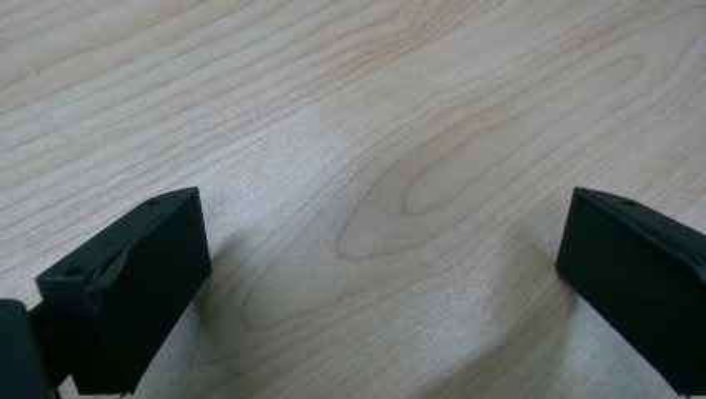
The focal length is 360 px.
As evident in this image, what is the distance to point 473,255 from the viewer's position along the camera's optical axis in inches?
4.05

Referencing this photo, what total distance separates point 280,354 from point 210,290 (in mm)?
26

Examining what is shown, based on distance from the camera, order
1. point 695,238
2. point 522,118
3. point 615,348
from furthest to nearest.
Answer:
1. point 522,118
2. point 615,348
3. point 695,238

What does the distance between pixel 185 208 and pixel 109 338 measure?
2.9 cm

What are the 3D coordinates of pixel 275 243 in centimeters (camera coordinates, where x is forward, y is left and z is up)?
(10.4, 2.2, -1.3)

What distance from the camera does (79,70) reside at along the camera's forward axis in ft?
0.41

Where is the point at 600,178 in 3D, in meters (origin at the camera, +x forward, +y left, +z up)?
(0.112, -0.077, 0.007)

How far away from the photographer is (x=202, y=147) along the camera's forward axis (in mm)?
115

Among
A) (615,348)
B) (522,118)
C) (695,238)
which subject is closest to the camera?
(695,238)

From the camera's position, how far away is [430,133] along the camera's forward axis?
11.7cm

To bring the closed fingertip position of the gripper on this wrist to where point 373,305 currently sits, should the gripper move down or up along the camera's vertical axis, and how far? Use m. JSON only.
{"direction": "down", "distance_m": 0.027}

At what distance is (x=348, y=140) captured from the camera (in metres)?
0.12

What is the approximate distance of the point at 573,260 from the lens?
3.30 inches

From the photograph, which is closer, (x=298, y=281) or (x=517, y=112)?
(x=298, y=281)

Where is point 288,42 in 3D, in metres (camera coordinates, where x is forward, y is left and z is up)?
(0.131, 0.023, 0.057)

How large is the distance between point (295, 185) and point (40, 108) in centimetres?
9.1

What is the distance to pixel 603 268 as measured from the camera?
0.07m

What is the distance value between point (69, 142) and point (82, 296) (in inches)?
3.43

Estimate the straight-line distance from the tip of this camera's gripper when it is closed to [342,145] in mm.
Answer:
24

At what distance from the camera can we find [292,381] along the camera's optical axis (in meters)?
0.09

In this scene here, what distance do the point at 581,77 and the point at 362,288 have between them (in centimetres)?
10.6

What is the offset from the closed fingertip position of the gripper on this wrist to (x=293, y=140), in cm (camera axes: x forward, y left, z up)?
(0.4, 2.9, 2.1)

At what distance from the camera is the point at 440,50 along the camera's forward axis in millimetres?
130

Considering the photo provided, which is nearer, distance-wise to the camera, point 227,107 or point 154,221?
point 154,221

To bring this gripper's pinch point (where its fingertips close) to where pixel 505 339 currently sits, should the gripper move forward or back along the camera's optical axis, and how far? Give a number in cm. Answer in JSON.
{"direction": "back", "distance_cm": 1.7}

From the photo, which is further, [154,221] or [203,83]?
[203,83]
